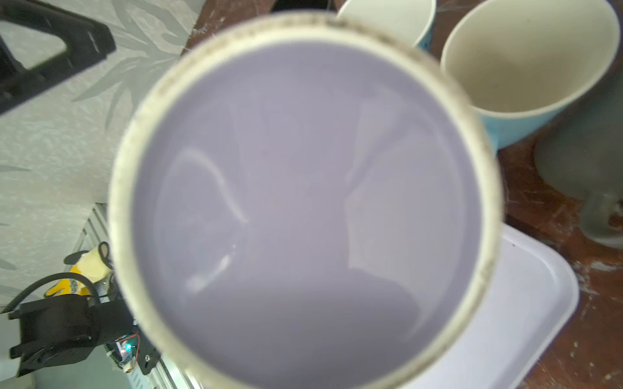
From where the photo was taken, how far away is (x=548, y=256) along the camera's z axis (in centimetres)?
18.4

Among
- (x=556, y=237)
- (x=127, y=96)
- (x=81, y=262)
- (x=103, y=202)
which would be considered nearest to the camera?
(x=556, y=237)

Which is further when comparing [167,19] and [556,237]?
[167,19]

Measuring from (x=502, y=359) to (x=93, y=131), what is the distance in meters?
0.770

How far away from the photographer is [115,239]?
2.32 inches

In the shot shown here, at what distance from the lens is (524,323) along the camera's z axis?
188 millimetres

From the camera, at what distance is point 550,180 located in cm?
19.2

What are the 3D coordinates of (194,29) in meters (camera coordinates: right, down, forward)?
(-0.242, -0.348, 0.488)

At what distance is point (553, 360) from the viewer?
180 mm

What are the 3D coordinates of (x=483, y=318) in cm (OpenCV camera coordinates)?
(16.6, 10.5, 20.0)

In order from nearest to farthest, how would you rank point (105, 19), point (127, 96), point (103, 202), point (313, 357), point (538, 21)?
point (313, 357), point (538, 21), point (105, 19), point (127, 96), point (103, 202)

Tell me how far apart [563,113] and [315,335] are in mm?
289

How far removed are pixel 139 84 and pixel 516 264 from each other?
2.405ft

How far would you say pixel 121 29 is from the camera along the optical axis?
0.458m

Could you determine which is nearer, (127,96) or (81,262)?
(81,262)

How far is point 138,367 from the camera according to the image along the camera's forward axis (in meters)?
0.395

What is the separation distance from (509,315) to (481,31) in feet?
0.723

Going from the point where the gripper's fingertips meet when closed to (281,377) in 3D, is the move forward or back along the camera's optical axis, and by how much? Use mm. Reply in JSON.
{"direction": "back", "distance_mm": 34}

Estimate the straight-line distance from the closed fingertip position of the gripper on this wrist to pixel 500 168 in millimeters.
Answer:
240

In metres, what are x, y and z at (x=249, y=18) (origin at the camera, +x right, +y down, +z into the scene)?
(-0.102, -0.315, 0.413)

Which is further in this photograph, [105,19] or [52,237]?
[52,237]

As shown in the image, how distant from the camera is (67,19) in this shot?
4.25 inches

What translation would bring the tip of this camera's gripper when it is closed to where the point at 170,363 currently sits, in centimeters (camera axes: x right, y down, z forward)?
(-21.9, 21.2, 27.0)

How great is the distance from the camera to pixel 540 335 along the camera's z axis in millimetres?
180

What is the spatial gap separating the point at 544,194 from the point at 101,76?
0.743 meters

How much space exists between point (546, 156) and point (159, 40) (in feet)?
2.319

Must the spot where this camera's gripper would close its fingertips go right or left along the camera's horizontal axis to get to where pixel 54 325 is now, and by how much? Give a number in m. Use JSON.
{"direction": "left", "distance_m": 0.341}
